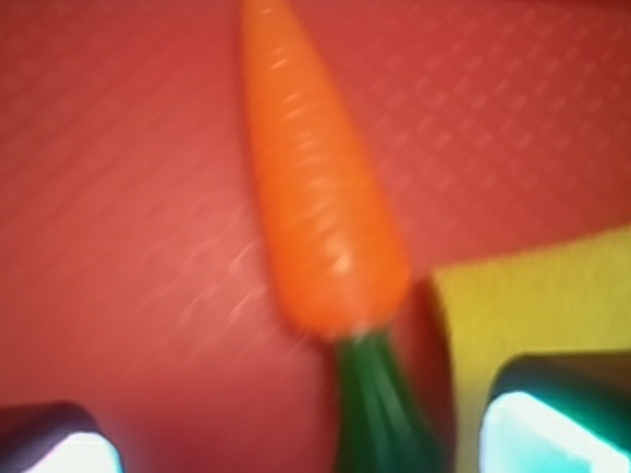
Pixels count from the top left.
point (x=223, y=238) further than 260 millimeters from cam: no
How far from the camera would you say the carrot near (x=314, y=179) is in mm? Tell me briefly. Estimated at 108 millimeters.
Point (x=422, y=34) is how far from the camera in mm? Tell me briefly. Looks like 140 millimeters.
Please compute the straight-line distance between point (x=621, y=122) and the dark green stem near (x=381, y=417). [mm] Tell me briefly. Roughly 108 millimeters.
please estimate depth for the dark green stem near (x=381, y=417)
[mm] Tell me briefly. Somewhere near 94 millimeters.
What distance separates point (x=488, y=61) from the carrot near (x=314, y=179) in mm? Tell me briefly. Looks like 68 millimeters.
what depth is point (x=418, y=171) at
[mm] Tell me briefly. Looks like 131 millimeters.
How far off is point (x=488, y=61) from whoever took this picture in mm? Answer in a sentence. That's 139 millimeters.
